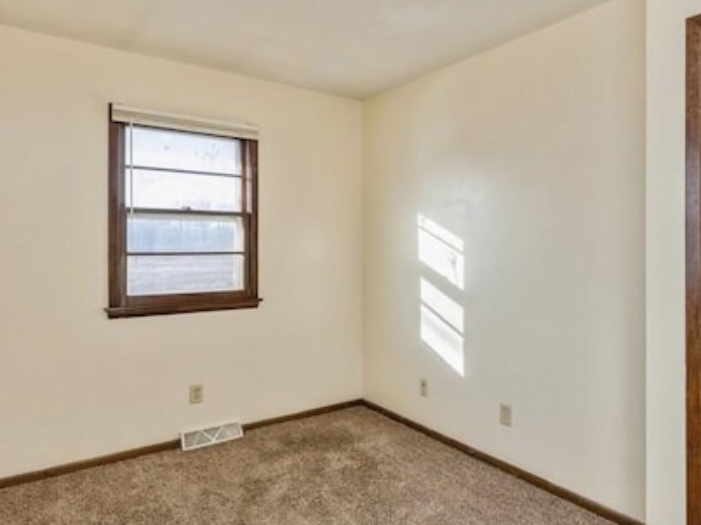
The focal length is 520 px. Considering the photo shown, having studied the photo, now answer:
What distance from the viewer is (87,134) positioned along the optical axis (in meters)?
3.12

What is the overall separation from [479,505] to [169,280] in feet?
7.37

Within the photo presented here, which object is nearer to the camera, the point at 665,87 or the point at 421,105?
the point at 665,87

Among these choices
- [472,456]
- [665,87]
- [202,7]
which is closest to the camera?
[665,87]

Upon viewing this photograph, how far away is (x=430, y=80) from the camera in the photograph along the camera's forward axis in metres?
3.43

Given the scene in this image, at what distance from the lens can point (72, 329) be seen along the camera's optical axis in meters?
3.10

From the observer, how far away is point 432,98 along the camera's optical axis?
135 inches

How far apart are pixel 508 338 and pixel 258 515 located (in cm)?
156

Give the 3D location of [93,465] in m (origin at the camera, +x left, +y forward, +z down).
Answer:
(1.44, 3.14, 1.15)

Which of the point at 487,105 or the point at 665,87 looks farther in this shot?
the point at 487,105

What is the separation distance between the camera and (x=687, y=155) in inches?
67.3

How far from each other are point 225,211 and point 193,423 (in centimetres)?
139

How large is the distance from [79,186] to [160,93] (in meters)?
0.75

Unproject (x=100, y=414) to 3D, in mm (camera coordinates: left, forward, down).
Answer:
(1427, 3184, 878)

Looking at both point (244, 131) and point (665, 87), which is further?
point (244, 131)

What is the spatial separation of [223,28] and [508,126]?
1.62 metres

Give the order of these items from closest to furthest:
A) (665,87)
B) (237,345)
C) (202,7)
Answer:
(665,87) < (202,7) < (237,345)

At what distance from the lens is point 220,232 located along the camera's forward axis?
3607mm

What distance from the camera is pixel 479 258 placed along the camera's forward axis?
120 inches

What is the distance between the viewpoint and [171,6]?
2588mm

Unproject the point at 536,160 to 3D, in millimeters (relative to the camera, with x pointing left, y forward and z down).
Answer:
(-989, 2686, -536)

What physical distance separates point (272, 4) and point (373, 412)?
284 cm

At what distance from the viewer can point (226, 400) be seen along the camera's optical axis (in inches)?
142
